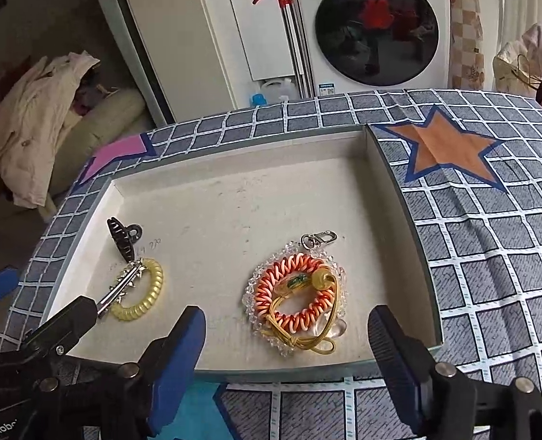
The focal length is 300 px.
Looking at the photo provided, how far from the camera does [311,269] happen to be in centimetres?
19.2

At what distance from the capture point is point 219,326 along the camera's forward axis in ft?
0.621

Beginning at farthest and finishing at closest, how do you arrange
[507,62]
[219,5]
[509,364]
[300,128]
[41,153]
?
[219,5], [41,153], [507,62], [300,128], [509,364]

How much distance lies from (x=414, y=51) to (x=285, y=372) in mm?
1245

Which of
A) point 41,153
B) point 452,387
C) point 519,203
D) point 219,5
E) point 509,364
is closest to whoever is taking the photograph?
point 452,387

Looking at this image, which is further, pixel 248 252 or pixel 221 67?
pixel 221 67

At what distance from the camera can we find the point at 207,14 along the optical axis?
756 millimetres

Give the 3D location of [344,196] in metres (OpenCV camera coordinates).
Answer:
(0.063, -0.020, 0.247)

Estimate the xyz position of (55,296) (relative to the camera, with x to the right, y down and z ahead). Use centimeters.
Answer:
(-19.4, 6.4, 20.6)

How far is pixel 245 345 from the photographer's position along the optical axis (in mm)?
176

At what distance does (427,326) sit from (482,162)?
204mm

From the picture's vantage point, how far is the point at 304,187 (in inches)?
10.41

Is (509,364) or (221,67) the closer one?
(509,364)

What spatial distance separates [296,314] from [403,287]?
0.072 m

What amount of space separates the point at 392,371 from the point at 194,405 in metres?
0.135

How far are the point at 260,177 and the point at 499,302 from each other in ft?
0.773

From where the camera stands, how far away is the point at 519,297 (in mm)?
144

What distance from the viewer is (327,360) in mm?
158

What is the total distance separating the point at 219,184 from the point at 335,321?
7.16 inches

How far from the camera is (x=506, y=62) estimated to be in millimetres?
591

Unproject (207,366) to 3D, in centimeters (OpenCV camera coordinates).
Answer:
(-4.1, 9.3, 17.0)

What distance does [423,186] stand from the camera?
0.237m
